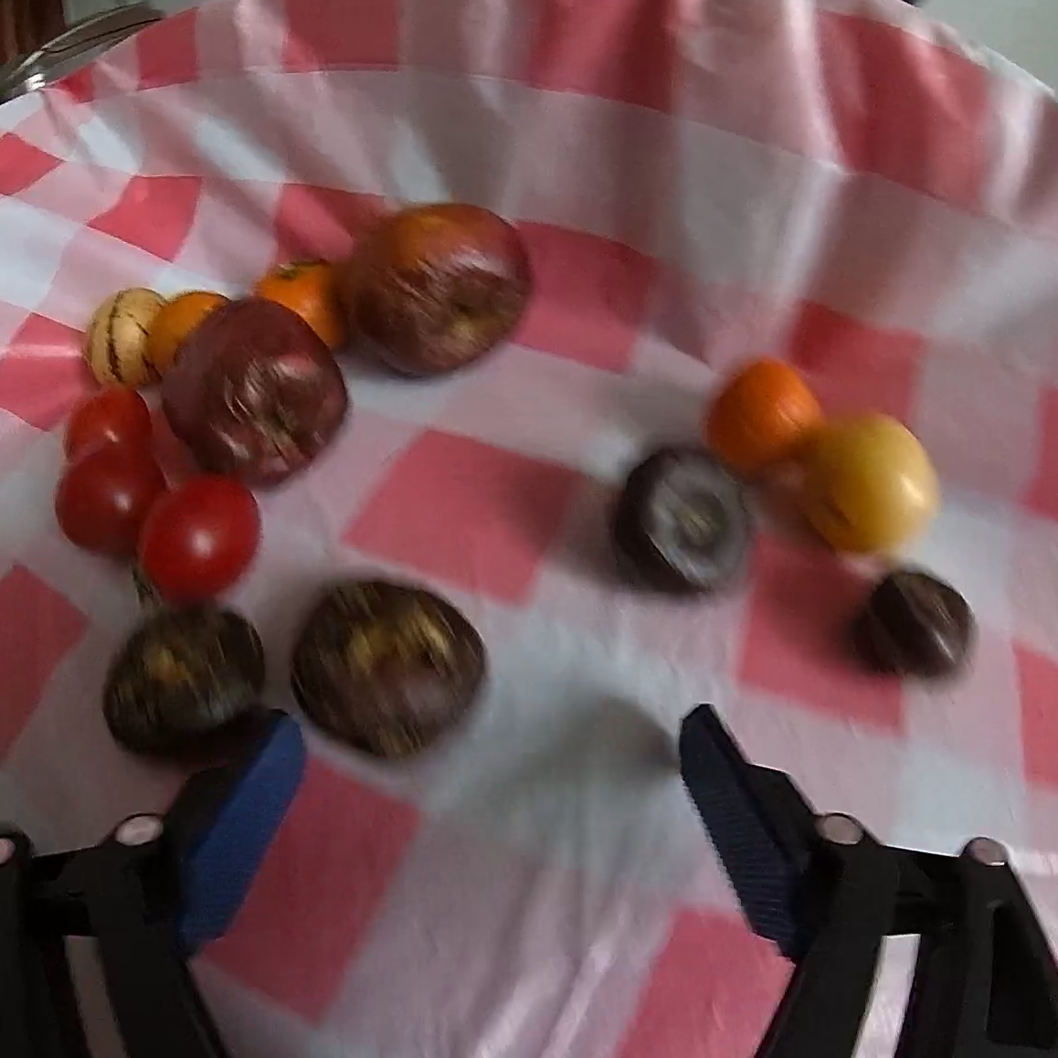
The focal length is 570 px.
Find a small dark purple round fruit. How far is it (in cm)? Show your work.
Position in the image: (388, 666)
Edge pixels: (304, 627), (470, 706)
Size in pixels = √((470 − 304)² + (706 − 627)²) = 184 px
Real size ≈ 3.9 cm
Depth = focal length × real size ÷ size in pixels = 570 × 3.9 ÷ 184 = 12.1 cm
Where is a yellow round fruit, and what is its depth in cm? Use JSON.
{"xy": [870, 485], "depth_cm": 13.1}
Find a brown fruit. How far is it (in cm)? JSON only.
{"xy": [439, 282], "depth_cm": 16.0}
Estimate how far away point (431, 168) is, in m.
0.18
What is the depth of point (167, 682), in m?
0.10
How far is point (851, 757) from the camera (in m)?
0.12
